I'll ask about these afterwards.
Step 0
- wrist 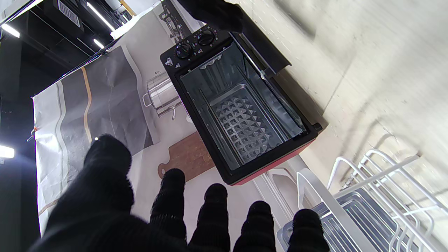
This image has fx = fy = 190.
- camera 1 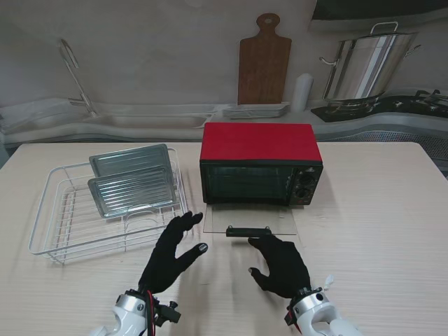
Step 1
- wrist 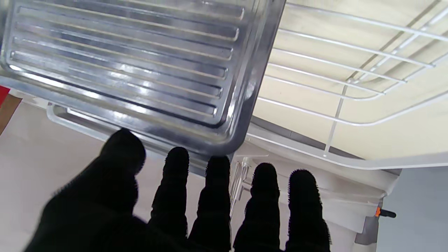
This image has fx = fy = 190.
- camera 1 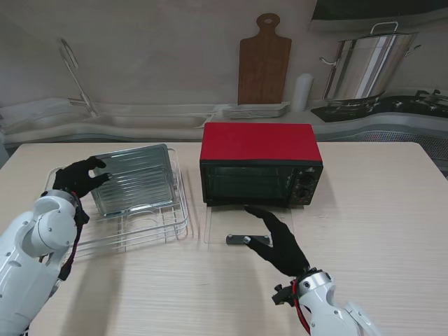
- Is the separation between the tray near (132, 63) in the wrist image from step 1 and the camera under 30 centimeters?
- Yes
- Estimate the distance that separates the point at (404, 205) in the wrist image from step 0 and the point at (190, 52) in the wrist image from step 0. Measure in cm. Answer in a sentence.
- The distance separating the point at (404, 205) in the wrist image from step 0 and the point at (190, 52) in the wrist image from step 0 is roughly 43 centimeters.
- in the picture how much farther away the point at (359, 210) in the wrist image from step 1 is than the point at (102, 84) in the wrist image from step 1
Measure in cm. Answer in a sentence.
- Relative to the camera, the point at (359, 210) in the wrist image from step 1 is deeper than the point at (102, 84) in the wrist image from step 1 by 32 centimeters.
